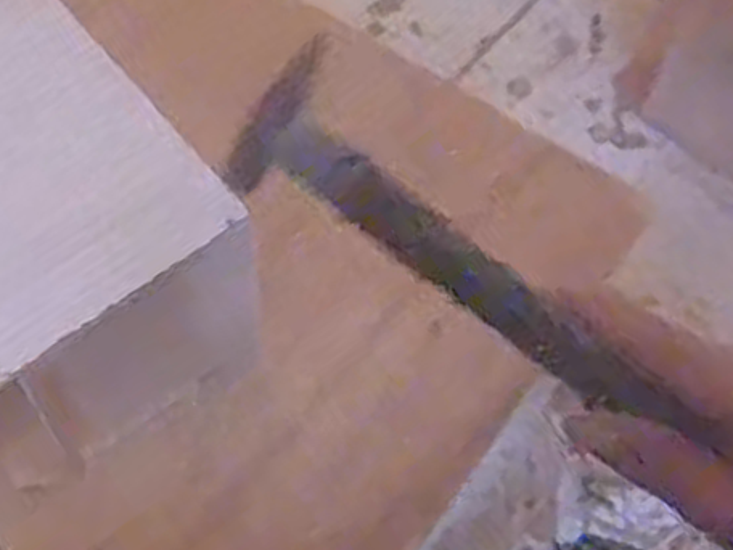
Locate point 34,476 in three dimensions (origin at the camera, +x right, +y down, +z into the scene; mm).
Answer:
(-156, 95, 500)

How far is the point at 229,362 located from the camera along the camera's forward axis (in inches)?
20.85

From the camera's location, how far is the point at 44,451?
50.1 cm

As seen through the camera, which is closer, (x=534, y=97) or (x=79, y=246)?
(x=79, y=246)

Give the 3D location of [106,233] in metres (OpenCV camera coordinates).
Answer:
(-0.103, -0.016, 0.426)

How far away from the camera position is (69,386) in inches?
19.99

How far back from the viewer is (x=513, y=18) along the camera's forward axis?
2.701 ft

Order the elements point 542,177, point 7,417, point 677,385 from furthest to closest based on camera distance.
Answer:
point 542,177 > point 7,417 > point 677,385

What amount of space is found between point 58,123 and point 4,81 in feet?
0.112

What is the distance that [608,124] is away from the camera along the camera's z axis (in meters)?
0.782

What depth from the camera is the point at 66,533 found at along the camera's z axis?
49.4 centimetres

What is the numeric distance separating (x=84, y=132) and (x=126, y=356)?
0.403 feet

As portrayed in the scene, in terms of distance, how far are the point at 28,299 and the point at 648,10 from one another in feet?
1.671

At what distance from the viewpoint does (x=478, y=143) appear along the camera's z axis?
1.985ft

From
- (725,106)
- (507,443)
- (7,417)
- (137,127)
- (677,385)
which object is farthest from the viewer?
(725,106)

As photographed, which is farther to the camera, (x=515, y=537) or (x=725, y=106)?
(x=725, y=106)

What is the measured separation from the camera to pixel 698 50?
733mm

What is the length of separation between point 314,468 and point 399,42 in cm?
38.0

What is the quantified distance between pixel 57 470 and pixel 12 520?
3.1cm

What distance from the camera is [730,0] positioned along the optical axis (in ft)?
2.295

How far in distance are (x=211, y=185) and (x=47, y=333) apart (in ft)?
0.287

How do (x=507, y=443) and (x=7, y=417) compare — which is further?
(x=507, y=443)

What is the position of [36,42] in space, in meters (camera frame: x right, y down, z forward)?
(-0.143, -0.101, 0.463)
